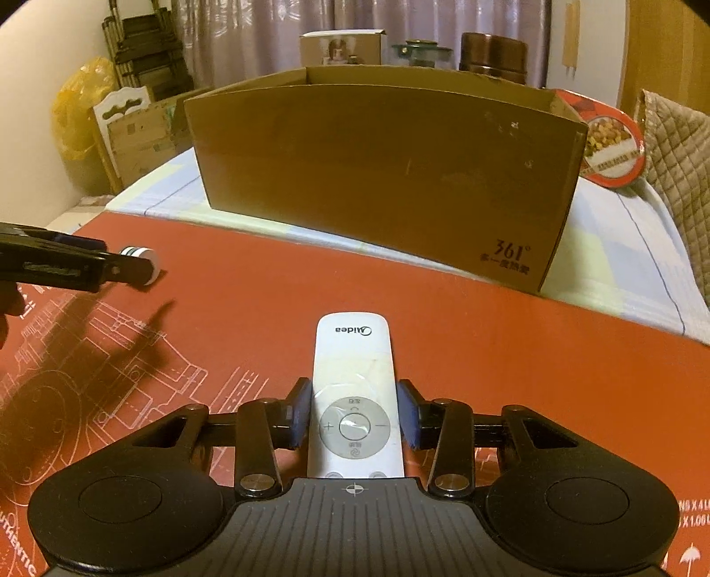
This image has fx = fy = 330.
### How much distance separates the camera from the white remote at (x=355, y=390)?
From the viewpoint of this photo, the white remote at (x=355, y=390) is 13.8 cm away.

### Please tell me the depth of the brown box at (x=381, y=177) as seen from the camera.
From where the picture was taken, the brown box at (x=381, y=177) is about 21.9 cm away.

### Is it the case that the spot at (x=635, y=225) lies farther from the camera than the spot at (x=112, y=82)? Yes or no?
No

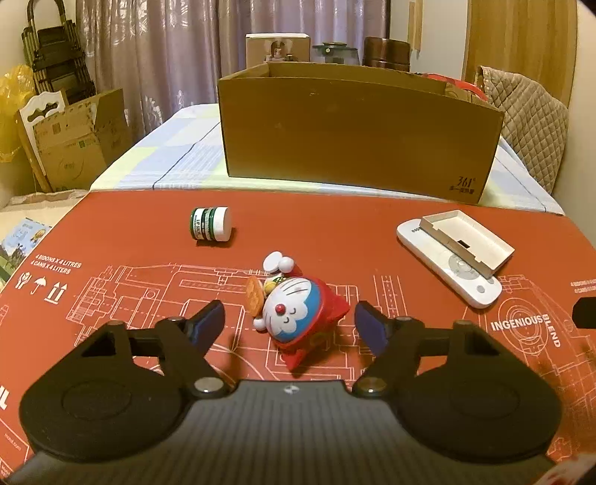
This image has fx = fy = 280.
### How much distance separates the camera from the spot at (x=63, y=142)?
From the viewpoint of this photo, the spot at (x=63, y=142) is 81.5 cm away.

### Please tell me the depth of the red mat at (x=112, y=284) as seen from the camera.
From where the picture was taken, the red mat at (x=112, y=284) is about 20.9 cm away.

### Is it the case that the open cardboard box at (x=354, y=127) lies farther from the camera than the white remote at (x=447, y=272)? Yes or no?
Yes

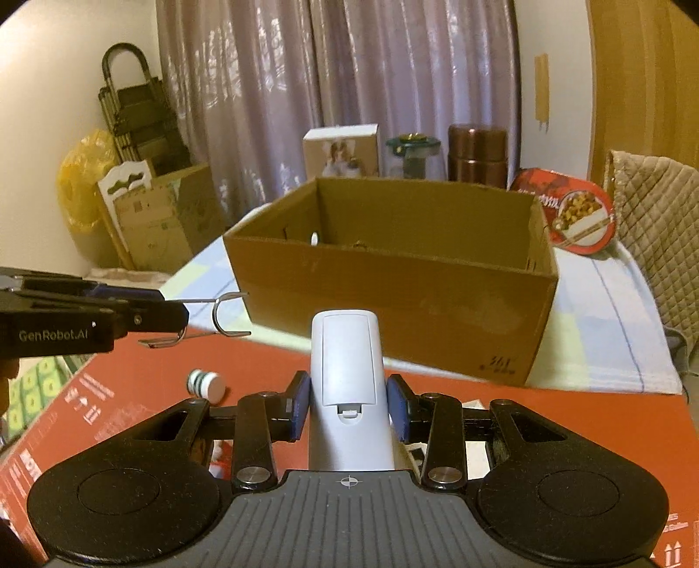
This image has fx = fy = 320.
### How much distance separates the camera from the spot at (x=378, y=116)?
From the viewpoint of this photo, the spot at (x=378, y=116) is 130.1 cm away.

### Please tell me the depth of the red worktop at (x=583, y=413) as seen from the camera.
From where the picture was taken, the red worktop at (x=583, y=413) is about 24.6 cm away.

### Is it the case that the white remote control at (x=347, y=372) lies farther from the camera than the spot at (x=249, y=446)? Yes or no?
Yes

